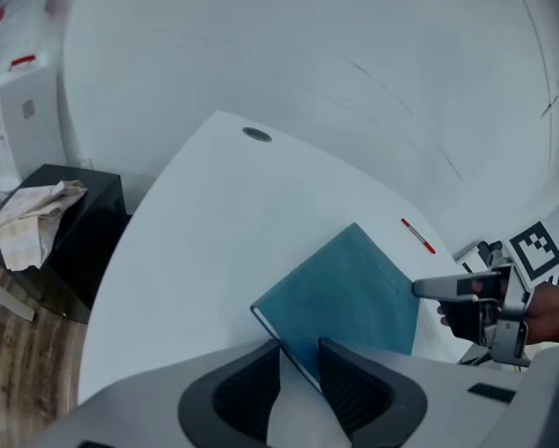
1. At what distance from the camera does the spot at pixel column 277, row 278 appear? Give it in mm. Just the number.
148
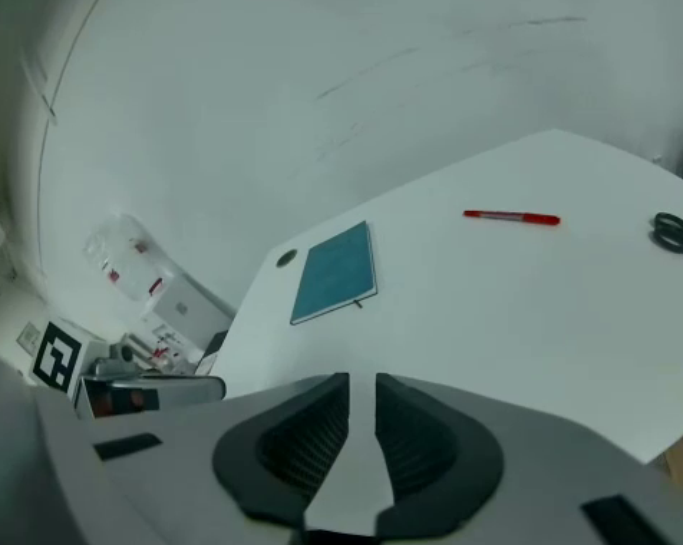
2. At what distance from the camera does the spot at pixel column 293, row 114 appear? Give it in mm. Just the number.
598
